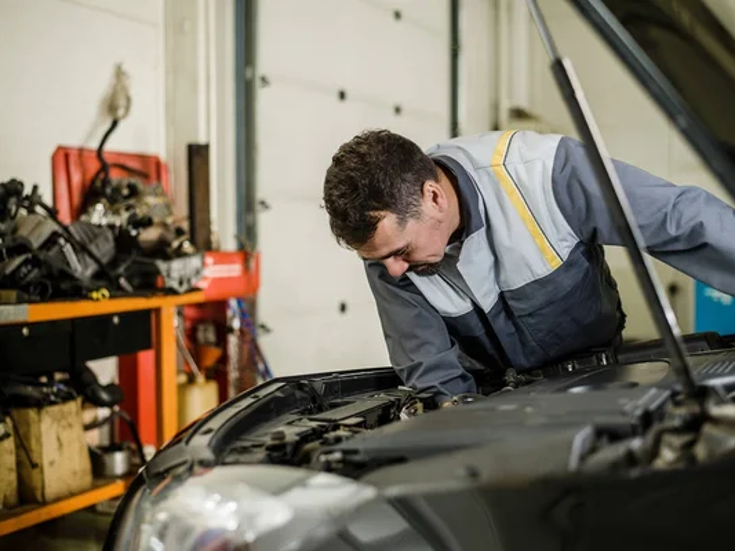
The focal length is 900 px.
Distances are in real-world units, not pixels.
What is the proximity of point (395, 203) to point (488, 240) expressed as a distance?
28 centimetres

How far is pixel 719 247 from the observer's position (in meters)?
1.78

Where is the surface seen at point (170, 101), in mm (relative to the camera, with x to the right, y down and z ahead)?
(-1025, -907, 4647)

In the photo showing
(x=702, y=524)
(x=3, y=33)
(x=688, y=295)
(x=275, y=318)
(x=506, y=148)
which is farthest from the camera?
(x=688, y=295)

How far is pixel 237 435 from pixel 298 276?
364 centimetres

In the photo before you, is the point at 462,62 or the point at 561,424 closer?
the point at 561,424

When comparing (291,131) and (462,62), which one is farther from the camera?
(462,62)

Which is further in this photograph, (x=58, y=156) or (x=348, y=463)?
(x=58, y=156)

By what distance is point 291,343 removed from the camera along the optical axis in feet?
16.7

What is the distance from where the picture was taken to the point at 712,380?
1.38 meters

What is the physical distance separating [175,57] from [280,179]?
88cm

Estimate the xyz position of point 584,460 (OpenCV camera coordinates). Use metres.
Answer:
(0.26, 0.22, 1.07)

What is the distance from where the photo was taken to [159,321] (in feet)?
11.6

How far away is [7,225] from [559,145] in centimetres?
199

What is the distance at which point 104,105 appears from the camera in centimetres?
422

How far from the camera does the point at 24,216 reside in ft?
10.7

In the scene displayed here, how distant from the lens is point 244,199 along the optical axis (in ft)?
15.9

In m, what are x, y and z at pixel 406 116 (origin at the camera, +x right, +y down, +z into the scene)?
(0.27, -1.11, 6.28)

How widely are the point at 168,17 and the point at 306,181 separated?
1.20 metres

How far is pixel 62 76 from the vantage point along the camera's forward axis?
403 centimetres

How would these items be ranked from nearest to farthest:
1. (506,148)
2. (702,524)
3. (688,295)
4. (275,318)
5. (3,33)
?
(702,524)
(506,148)
(3,33)
(275,318)
(688,295)

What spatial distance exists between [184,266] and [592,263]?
198 cm

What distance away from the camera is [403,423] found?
53.6 inches
